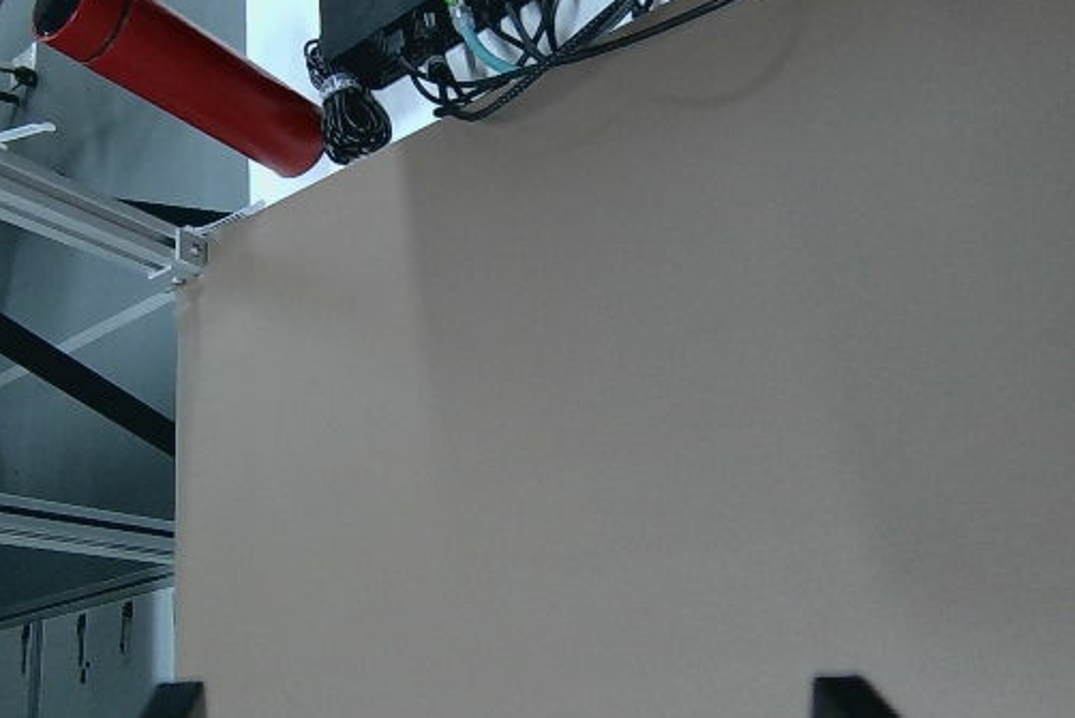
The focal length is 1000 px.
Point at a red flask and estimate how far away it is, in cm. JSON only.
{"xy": [178, 61], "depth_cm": 73.2}
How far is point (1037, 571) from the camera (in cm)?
38.6
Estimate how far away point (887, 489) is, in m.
0.43
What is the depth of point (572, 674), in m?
0.53
